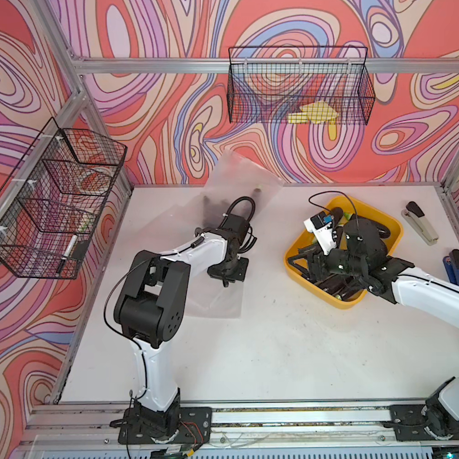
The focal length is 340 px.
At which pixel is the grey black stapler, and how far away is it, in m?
(412, 214), 1.097 m
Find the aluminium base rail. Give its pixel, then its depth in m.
(49, 429), 0.758 m
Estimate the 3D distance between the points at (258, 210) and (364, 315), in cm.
48.5
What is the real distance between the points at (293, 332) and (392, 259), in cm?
36.3
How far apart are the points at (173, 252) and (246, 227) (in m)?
0.297
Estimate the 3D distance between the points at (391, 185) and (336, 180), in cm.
20.6
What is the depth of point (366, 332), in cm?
89.2
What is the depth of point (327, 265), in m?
0.745
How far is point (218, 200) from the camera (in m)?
1.170
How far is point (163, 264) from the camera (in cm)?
56.0
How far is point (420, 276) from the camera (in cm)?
59.7
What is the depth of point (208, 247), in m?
0.654
